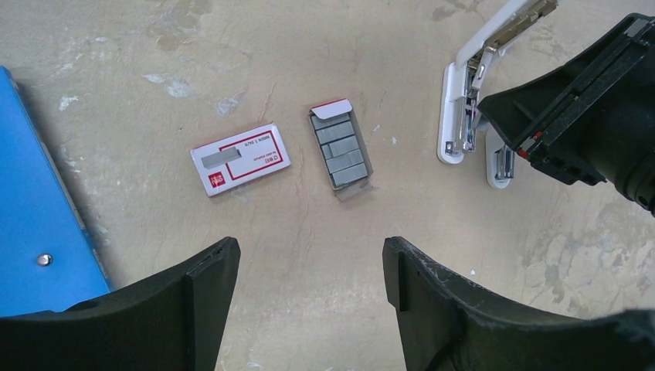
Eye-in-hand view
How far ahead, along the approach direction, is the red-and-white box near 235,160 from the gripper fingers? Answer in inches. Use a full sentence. The forward offset of the red-and-white box near 235,160 from the gripper's fingertips along the tool axis is 4.1 inches.
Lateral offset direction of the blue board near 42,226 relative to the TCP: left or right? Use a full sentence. In this image, the blue board sits on the gripper's left.
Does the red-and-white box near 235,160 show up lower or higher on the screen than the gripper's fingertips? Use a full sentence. The red-and-white box near 235,160 is higher in the photo.
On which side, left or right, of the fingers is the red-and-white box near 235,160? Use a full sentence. The lateral correction needed for the red-and-white box near 235,160 is to the left.
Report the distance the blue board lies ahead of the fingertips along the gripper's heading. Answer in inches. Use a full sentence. Depth-wise, along the approach, the blue board lies in front of the fingers by 1.5 inches.
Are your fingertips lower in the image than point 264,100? Yes.
